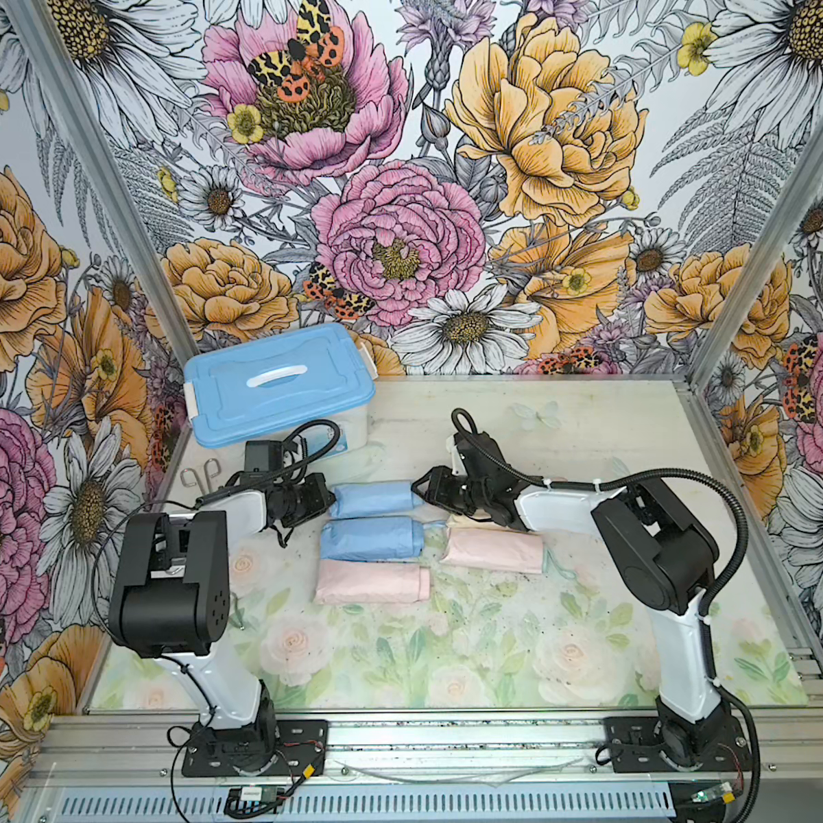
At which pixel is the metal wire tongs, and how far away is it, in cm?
(210, 459), 107.9 cm
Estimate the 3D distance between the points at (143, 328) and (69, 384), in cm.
25.6
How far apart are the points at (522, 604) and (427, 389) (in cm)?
54.2
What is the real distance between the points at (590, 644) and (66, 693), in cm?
83.4
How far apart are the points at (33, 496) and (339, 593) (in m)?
0.47
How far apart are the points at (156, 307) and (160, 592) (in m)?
0.77
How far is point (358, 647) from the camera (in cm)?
84.9
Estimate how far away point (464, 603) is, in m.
0.90
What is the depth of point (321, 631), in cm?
86.8
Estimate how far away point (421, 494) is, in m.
0.93
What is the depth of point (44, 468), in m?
0.77
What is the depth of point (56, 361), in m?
0.79
